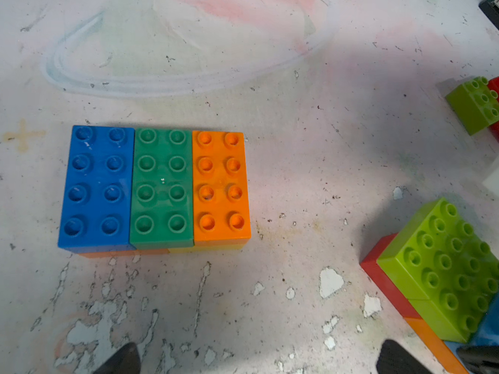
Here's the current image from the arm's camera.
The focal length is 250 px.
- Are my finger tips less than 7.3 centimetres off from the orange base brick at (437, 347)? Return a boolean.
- False
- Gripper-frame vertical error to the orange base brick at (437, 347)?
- Down: 7.3 centimetres
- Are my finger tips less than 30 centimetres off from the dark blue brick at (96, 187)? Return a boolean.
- True
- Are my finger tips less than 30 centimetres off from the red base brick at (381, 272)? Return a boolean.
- True
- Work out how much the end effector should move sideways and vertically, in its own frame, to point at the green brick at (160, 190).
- Left: 5.5 centimetres, up: 3.0 centimetres
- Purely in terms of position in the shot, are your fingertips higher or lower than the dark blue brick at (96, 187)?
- Lower
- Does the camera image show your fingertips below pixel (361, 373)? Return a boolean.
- False
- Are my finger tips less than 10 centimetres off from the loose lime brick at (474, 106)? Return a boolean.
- False
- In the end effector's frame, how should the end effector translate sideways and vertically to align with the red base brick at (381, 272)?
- Right: 8.4 centimetres, down: 3.2 centimetres
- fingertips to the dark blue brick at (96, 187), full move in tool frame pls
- Left: 8.6 centimetres, up: 3.4 centimetres, forward: 6.0 centimetres
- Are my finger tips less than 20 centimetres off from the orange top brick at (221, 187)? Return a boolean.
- True
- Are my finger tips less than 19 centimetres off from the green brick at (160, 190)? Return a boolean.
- True
